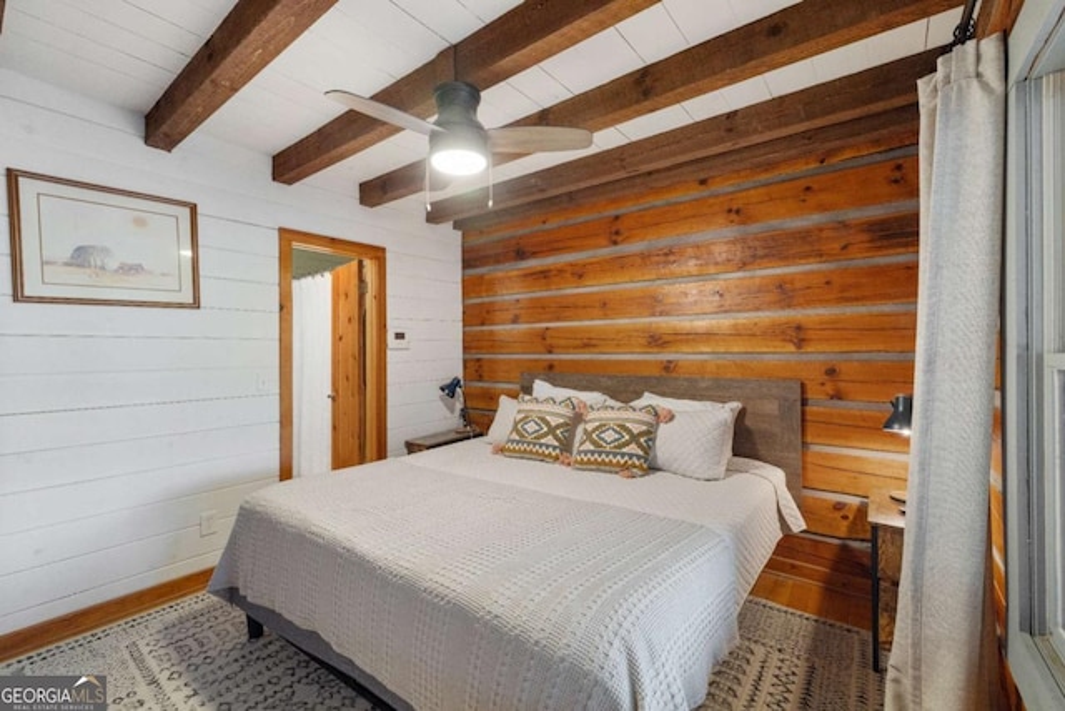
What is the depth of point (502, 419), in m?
3.244
